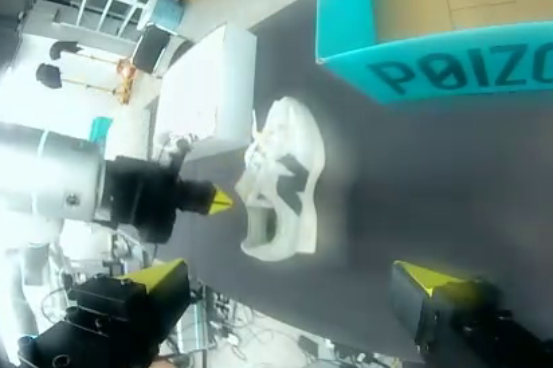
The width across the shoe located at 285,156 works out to 126 mm.
